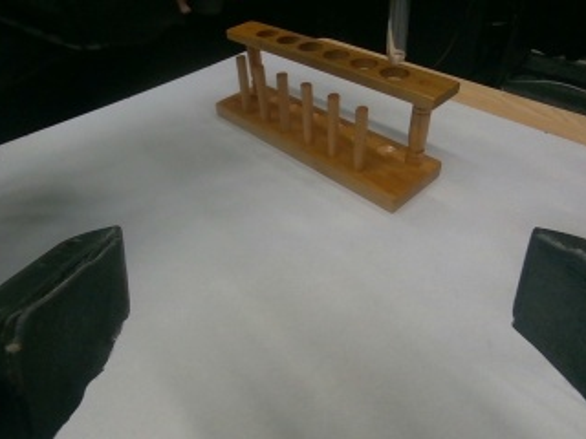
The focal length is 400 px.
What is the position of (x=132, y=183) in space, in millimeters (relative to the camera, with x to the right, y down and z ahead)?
(-150, -33, 367)

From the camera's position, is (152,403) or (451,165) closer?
(152,403)

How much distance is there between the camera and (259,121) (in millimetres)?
404

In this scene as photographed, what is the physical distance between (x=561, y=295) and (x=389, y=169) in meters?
0.27

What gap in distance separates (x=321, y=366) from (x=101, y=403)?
12.5 centimetres

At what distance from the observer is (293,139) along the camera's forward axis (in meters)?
0.38

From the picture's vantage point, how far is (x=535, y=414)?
0.21 metres

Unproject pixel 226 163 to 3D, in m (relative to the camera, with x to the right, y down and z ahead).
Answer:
(-0.064, -0.054, 0.382)

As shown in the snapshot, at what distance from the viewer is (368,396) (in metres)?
0.22

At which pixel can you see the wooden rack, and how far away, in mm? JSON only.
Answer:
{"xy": [332, 114], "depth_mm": 322}

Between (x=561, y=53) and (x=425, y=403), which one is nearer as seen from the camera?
(x=425, y=403)

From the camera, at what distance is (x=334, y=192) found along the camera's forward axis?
0.34 meters

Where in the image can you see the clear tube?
(394, 30)

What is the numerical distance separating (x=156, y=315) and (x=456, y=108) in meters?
0.37

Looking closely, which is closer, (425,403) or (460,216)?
(425,403)

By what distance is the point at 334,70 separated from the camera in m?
0.33

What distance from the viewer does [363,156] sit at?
1.073 feet

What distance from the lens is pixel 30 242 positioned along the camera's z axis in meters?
0.32

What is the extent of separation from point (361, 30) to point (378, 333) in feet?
5.07
